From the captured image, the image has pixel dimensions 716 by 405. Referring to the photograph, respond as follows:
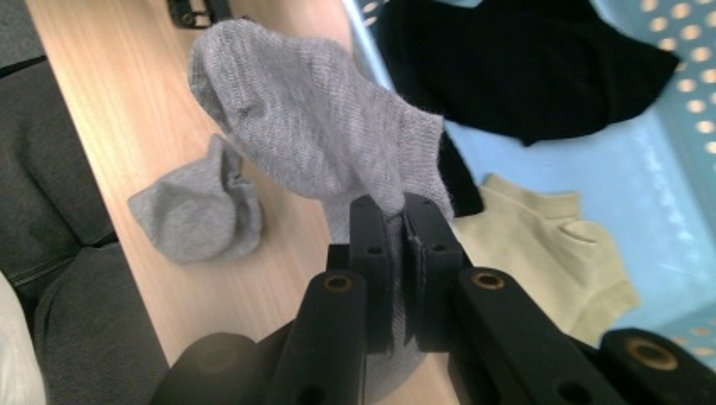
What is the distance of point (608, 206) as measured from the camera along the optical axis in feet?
0.858

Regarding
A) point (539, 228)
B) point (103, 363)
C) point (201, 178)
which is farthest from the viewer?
point (103, 363)

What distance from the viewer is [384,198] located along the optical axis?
99 mm

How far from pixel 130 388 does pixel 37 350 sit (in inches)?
3.45

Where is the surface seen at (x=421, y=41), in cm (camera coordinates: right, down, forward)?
(4.3, -10.9, 24.9)

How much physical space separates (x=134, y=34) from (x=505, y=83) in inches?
10.46

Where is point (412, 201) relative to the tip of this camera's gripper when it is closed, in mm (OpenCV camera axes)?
(8, -7, -3)

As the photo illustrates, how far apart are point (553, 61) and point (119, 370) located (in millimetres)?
435

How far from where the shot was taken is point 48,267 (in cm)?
34.1

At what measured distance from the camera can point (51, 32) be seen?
0.262 meters

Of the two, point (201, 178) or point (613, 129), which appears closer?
point (201, 178)

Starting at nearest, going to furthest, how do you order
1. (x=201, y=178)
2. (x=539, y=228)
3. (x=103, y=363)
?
(x=201, y=178) → (x=539, y=228) → (x=103, y=363)

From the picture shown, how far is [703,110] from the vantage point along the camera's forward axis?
241 millimetres

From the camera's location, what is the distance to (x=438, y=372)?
0.255 m

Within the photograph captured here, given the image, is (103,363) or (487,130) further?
(103,363)

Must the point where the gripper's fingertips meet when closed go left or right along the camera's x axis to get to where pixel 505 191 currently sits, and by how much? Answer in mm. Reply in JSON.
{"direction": "right", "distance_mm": 92}

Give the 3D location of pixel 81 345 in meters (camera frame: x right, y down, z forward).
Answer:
(-0.251, 0.130, 0.332)

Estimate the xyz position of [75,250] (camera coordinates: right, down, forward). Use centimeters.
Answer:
(-28.1, 4.8, 36.2)

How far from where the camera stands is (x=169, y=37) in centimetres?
26.2

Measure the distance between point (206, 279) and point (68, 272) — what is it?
0.661 ft

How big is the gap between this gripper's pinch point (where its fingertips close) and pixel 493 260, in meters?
0.166

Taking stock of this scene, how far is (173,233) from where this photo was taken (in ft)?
0.786

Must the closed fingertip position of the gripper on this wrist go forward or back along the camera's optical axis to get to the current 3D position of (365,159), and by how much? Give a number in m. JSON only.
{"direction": "back", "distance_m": 0.018}

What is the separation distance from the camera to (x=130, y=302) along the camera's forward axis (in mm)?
344

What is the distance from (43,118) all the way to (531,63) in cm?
40.9

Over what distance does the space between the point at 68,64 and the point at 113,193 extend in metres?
0.099
